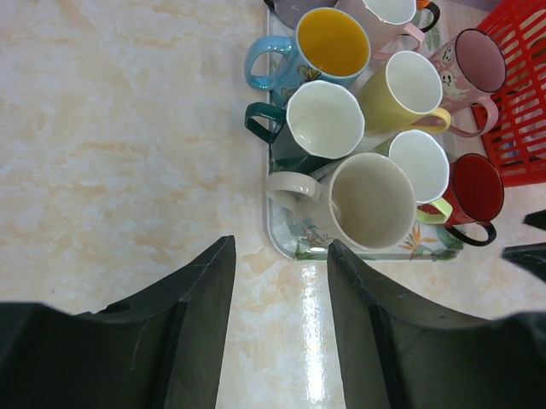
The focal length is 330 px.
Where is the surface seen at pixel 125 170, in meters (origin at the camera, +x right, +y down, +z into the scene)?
(-0.172, -0.039, 0.376)

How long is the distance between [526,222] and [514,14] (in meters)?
0.29

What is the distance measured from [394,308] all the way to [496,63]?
0.47 metres

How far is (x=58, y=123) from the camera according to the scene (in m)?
0.36

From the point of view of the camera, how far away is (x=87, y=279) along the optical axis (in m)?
0.34

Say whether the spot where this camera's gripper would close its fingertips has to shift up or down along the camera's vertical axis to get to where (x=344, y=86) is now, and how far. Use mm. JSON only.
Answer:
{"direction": "up", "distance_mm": 146}

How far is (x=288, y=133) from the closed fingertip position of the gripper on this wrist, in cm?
19.9

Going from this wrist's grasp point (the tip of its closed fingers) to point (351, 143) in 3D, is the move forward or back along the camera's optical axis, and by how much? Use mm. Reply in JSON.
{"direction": "forward", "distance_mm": 187}

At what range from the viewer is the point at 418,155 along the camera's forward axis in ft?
1.23

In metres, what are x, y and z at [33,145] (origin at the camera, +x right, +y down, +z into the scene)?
(-0.260, -0.064, 0.352)

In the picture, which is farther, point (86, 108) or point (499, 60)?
point (499, 60)

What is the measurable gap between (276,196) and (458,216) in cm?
23.4

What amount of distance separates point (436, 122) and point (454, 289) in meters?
0.25

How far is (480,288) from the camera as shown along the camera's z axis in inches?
19.81

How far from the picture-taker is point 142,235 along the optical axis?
0.37 meters

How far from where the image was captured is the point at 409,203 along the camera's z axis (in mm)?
318

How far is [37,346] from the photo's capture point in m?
0.04

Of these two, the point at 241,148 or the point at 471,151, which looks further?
the point at 471,151

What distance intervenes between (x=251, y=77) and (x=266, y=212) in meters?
0.16

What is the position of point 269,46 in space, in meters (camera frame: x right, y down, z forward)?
(-0.008, -0.165, 0.345)

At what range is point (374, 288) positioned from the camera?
0.09 metres

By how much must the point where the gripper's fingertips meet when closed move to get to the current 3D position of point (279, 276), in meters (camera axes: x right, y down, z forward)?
(0.002, 0.069, 0.261)

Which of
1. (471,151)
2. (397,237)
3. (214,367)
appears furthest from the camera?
(471,151)

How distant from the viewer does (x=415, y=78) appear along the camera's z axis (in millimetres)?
402

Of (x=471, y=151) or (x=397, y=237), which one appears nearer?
(x=397, y=237)

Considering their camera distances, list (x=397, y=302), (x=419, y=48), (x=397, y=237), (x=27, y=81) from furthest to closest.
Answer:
(x=419, y=48)
(x=27, y=81)
(x=397, y=237)
(x=397, y=302)

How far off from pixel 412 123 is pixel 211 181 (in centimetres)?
25.7
